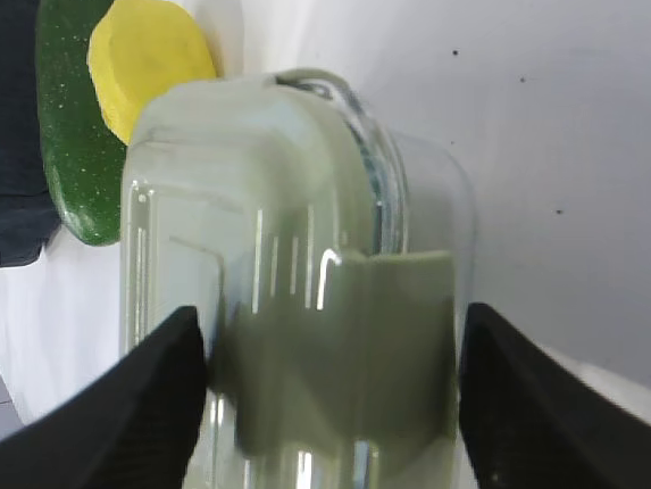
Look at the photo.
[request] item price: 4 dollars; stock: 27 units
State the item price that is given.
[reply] 4 dollars
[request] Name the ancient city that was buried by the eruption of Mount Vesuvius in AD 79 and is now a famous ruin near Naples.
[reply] The city was Pompeii.
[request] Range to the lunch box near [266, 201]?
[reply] 107 millimeters
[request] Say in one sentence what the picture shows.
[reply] The picture shows a close-up of a shiny pale green container between dark gripper fingers, with a yellow object and a dark green object behind it on a white surface.
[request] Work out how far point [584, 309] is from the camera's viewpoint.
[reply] 122 millimeters
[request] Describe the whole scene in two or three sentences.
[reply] A pale green, glossy container with rounded edges fills the middle of the view, with two dark, blurry gripper fingers at the bottom. Behind it at the upper left are a yellow object and a long dark green object. They rest on a white surface with a few small dark specks, and something dark is at the left edge.
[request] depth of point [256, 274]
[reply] 109 millimeters
